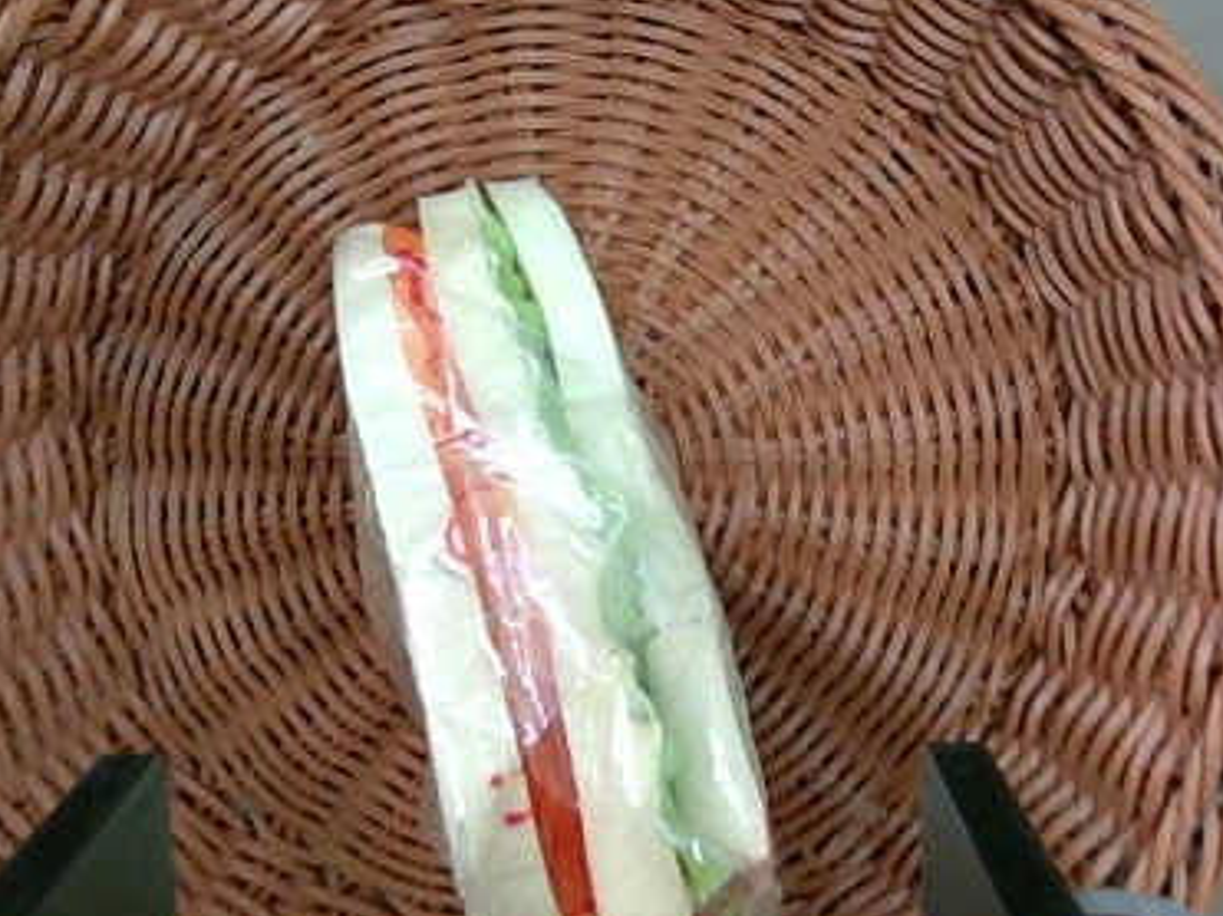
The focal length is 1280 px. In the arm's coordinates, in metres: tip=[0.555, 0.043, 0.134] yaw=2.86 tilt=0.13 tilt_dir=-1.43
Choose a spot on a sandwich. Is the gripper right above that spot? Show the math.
Sandwich: at (542, 591)
Spot straight below the gripper: (564, 630)
Offset right in the picture ≈ -0.003 m
Offset up in the picture ≈ 0.004 m
Picture right, in the arm's axes = (cos(yaw), sin(yaw)) = (cos(2.86), sin(2.86)) = (-0.961, 0.278)
Picture up, in the arm's axes = (-sin(yaw), cos(yaw)) = (-0.278, -0.961)
Move = offset right × picture right + offset up × picture up = -0.003 × (-0.961, 0.278) + 0.004 × (-0.278, -0.961) = (0.002, -0.005) m
Goal = tip + move = (0.555, 0.043) + (0.002, -0.005) = (0.557, 0.038) m
Distance to move = √(0.002² + (-0.005)²) = 0.005 m
Lined up (within 0.02 m)? 0.005 < 0.02, so yes
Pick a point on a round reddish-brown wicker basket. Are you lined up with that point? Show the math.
Round reddish-brown wicker basket: at (984, 248)
Spot straight below the gripper: (564, 630)
Offset right in the picture ≈ 0.085 m
Offset up in the picture ≈ 0.057 m
Picture right, in the arm's axes = (cos(yaw), sin(yaw)) = (cos(2.86), sin(2.86)) = (-0.961, 0.278)
Picture up, in the arm's axes = (-sin(yaw), cos(yaw)) = (-0.278, -0.961)
Move = offset right × picture right + offset up × picture up = 0.085 × (-0.961, 0.278) + 0.057 × (-0.278, -0.961) = (-0.098, -0.031) m
Goal = tip + move = (0.555, 0.043) + (-0.098, -0.031) = (0.457, 0.012) m
Distance to move = √((-0.098)² + (-0.031)²) = 0.103 m
Lined up (within 0.02 m)? 0.103 ≥ 0.02, so no
